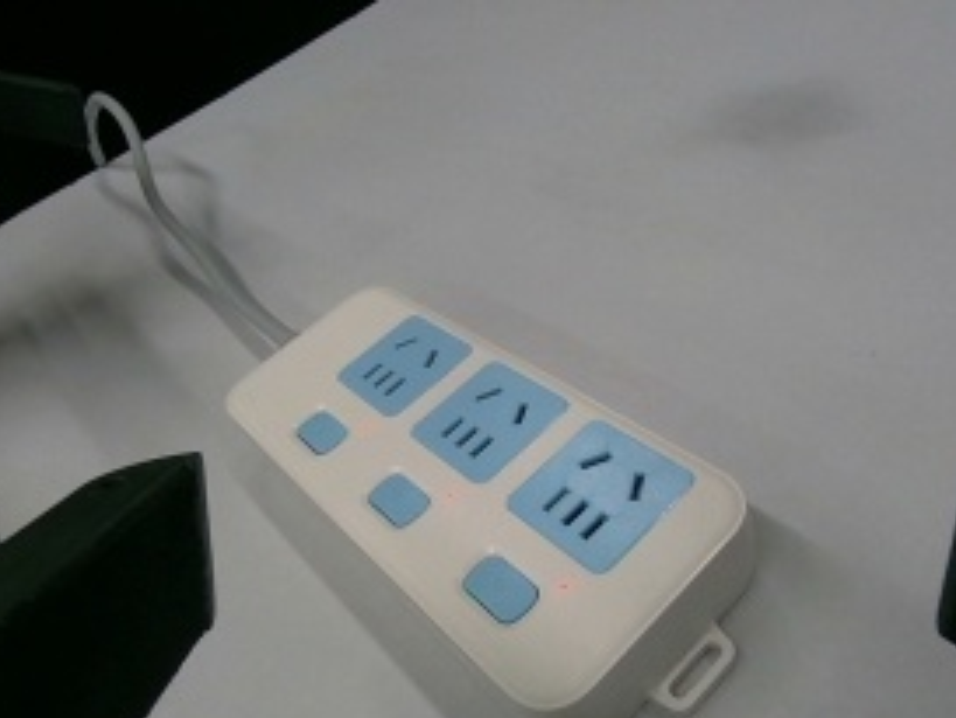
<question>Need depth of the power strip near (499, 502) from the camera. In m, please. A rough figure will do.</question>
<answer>About 0.19 m.</answer>
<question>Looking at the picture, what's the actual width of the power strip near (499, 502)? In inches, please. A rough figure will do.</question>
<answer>It's about 3 in across.</answer>
